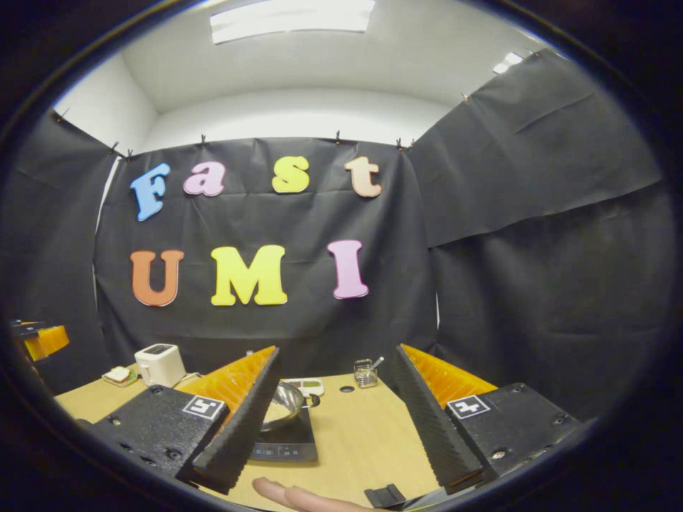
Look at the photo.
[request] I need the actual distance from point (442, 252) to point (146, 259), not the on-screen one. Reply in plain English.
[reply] Straight line: 156.6 centimetres.
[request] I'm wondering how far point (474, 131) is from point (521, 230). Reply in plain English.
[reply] ~57.8 centimetres
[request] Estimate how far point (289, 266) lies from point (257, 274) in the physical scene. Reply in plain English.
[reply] ~16.6 centimetres
